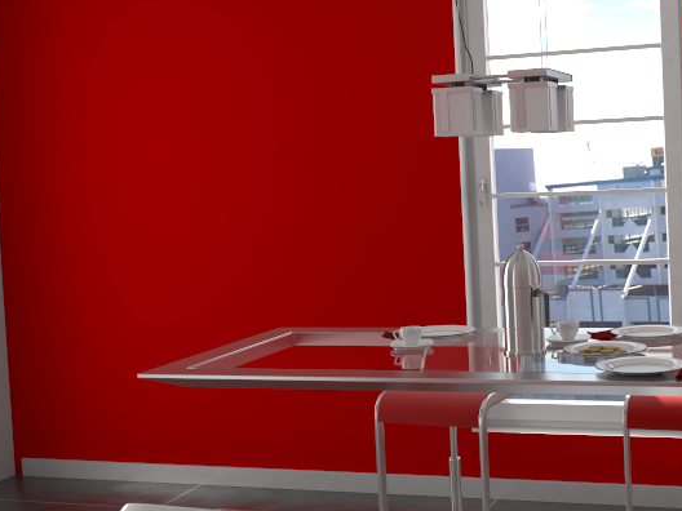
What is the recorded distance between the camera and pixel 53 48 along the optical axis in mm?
5851

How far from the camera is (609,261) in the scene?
194 inches

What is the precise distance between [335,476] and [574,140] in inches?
75.6

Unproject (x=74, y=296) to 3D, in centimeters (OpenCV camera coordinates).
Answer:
(-133, 20, 593)

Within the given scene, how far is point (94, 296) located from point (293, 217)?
1176mm

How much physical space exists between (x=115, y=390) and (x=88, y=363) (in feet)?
0.66

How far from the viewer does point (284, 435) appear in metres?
5.52

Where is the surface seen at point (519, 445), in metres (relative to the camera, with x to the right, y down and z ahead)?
(0.79, 0.85, 5.05)

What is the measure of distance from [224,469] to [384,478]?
1.88m

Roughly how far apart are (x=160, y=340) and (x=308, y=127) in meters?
1.31

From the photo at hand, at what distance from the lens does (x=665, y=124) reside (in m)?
4.77

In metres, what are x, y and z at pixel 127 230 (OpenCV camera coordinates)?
(-1.04, -0.13, 5.77)

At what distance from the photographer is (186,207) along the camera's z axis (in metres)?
5.63

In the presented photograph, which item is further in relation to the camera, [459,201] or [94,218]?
[94,218]

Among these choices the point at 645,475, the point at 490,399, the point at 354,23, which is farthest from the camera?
the point at 354,23

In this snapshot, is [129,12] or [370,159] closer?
[370,159]

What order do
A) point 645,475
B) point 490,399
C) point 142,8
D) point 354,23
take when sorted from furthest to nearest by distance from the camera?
point 142,8, point 354,23, point 645,475, point 490,399

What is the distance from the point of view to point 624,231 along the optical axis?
490cm

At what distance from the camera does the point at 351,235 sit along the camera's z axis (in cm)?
529

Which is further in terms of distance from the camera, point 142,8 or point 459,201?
point 142,8

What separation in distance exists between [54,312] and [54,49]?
1.32 metres

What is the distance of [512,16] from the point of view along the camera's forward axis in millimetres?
5016

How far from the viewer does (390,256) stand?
522 centimetres
